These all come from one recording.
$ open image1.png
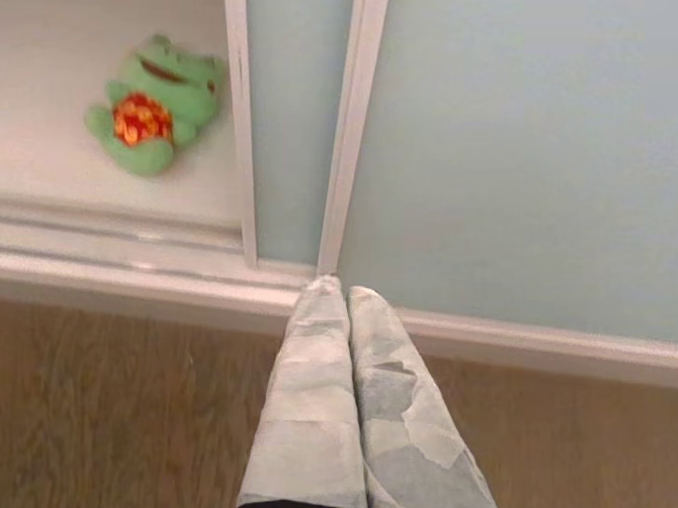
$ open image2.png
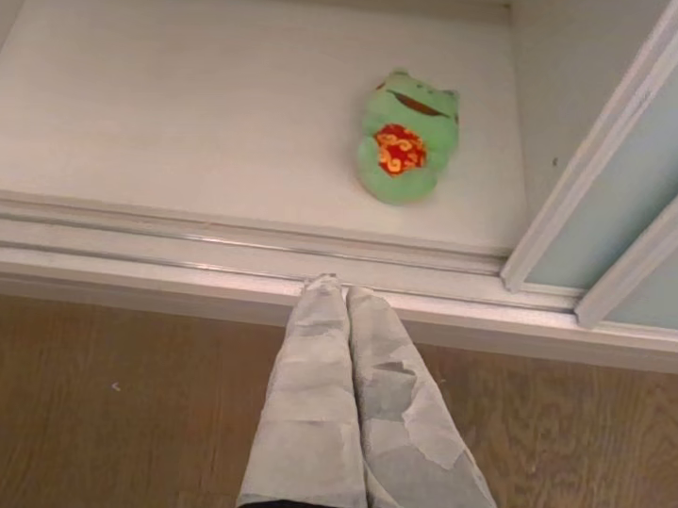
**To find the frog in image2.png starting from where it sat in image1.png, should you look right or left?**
right

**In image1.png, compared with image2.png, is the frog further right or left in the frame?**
left

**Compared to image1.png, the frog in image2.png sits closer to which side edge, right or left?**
right

